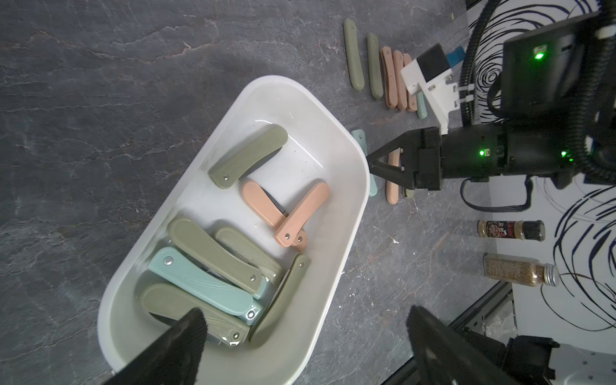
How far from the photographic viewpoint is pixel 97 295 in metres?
0.172

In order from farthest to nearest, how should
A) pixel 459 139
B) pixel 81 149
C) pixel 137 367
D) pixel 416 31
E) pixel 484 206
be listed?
pixel 484 206
pixel 416 31
pixel 459 139
pixel 81 149
pixel 137 367

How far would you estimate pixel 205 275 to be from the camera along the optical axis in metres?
0.193

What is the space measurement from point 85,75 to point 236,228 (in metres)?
0.174

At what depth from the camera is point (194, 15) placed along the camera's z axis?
223 millimetres

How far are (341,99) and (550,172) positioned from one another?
24.7cm

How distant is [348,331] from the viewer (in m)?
0.299

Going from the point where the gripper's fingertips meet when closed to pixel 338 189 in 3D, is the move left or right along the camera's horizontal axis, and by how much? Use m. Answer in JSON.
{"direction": "right", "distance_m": 0.042}

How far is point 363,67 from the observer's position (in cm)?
35.4

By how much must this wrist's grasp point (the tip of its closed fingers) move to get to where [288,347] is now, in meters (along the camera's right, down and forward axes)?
(-0.016, 0.085, 0.110)

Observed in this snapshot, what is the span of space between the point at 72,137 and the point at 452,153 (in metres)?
0.359

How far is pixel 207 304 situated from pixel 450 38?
0.706 metres

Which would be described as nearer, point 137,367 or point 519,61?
point 137,367

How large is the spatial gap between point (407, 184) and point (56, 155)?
0.335 meters

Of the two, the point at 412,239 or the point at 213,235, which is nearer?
the point at 213,235

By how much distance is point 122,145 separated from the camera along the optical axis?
18.6 cm

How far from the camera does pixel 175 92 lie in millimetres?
210

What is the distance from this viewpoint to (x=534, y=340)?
351mm

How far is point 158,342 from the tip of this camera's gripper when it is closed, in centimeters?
5.5

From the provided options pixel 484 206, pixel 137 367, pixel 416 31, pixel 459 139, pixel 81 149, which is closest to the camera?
pixel 137 367

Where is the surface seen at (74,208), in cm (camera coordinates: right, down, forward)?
(-18.1, 1.0, 16.9)

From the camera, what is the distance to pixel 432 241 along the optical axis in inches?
16.52

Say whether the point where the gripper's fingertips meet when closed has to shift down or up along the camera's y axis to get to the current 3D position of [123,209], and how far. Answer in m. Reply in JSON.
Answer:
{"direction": "up", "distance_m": 0.038}

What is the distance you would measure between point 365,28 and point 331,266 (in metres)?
0.366

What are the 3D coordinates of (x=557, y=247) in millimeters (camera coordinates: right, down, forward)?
(612, 118, 520)

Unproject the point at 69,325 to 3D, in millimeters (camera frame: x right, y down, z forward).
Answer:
(-179, 93, 163)

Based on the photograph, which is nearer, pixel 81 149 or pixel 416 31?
pixel 81 149
